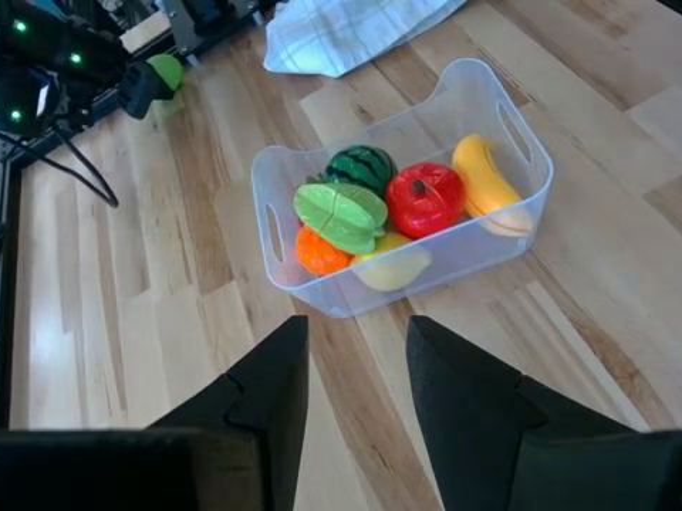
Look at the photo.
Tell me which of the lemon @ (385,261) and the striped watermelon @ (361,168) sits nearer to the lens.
That's the lemon.
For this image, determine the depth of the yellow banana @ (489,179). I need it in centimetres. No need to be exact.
Somewhere near 33 centimetres.
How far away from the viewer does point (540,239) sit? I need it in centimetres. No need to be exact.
Approximately 34 centimetres.
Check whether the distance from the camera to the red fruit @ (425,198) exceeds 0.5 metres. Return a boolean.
false
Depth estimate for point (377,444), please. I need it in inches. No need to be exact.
It's roughly 12 inches from the lens.
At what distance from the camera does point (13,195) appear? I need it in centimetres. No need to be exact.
The depth is 61 centimetres.
